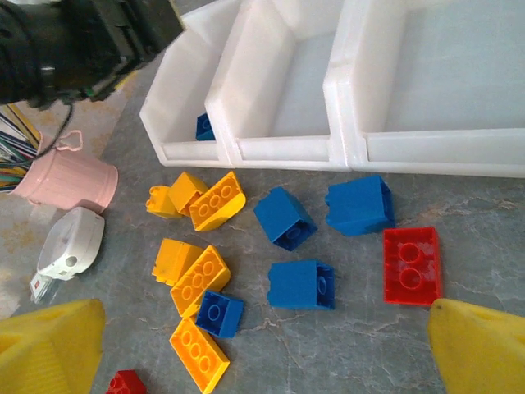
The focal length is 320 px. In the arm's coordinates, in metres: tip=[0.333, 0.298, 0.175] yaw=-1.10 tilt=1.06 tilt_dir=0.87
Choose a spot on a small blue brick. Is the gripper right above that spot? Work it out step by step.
Small blue brick: at (283, 217)
Going straight down, the gripper lands at: (404, 339)
Error right in the picture ≈ -0.067 m
Error up in the picture ≈ 0.090 m
Picture right, in the arm's axes = (cos(yaw), sin(yaw)) = (cos(-1.10), sin(-1.10)) = (0.454, -0.891)
Picture up, in the arm's axes = (-sin(yaw), cos(yaw)) = (0.891, 0.454)
Move = error right * picture right + error up * picture up = -0.067 * (0.454, -0.891) + 0.090 * (0.891, 0.454) = (0.050, 0.101) m
Target = tip + move = (0.333, 0.298) + (0.050, 0.101) = (0.383, 0.399) m
Length of the move = sqrt(0.050^2 + 0.101^2) = 0.113 m
Lined up (within 0.02 m)? 0.113 >= 0.02, so no
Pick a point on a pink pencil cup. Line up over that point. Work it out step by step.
Pink pencil cup: at (68, 180)
Going straight down, the gripper lands at: (404, 339)
Error right in the picture ≈ -0.386 m
Error up in the picture ≈ 0.212 m
Picture right, in the arm's axes = (cos(yaw), sin(yaw)) = (cos(-1.10), sin(-1.10)) = (0.454, -0.891)
Picture up, in the arm's axes = (-sin(yaw), cos(yaw)) = (0.891, 0.454)
Move = error right * picture right + error up * picture up = -0.386 * (0.454, -0.891) + 0.212 * (0.891, 0.454) = (0.014, 0.440) m
Target = tip + move = (0.333, 0.298) + (0.014, 0.440) = (0.347, 0.738) m
Length of the move = sqrt(0.014^2 + 0.440^2) = 0.440 m
Lined up already (within 0.02 m)? 0.440 >= 0.02, so no
